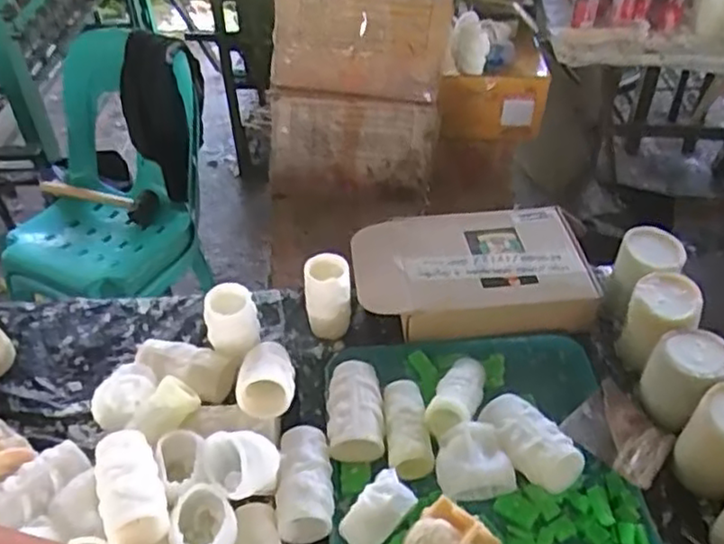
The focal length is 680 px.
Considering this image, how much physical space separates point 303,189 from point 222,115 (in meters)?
1.350

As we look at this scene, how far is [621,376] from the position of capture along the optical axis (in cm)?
90.1

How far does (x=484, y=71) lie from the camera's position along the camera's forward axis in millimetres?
1594

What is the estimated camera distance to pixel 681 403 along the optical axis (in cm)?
77.9

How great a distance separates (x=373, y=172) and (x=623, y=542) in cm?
97.1

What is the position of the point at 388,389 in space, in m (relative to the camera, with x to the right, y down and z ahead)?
(0.032, 0.142, 0.824)

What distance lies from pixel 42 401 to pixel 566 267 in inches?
28.01

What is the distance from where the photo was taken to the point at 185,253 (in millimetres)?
1514

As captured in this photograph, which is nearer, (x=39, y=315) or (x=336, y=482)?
(x=336, y=482)

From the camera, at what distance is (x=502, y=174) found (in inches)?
70.32

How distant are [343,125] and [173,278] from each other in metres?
0.515

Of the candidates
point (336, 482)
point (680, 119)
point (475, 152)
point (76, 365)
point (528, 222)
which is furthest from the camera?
point (680, 119)

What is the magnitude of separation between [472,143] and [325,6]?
53.6cm

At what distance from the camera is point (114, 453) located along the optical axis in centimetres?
70.6

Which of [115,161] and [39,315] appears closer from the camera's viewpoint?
[39,315]

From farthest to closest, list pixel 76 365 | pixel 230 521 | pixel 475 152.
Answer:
1. pixel 475 152
2. pixel 76 365
3. pixel 230 521

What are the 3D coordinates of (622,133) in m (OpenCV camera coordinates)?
(0.928, -0.492, 2.422)

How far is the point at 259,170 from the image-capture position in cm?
227.5

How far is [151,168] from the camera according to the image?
1571 millimetres

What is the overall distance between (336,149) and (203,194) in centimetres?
94.8

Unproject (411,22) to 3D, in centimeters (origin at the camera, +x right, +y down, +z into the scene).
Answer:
(9.9, -50.4, 137.7)

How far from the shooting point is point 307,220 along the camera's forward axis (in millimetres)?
1618

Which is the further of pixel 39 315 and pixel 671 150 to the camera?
pixel 671 150
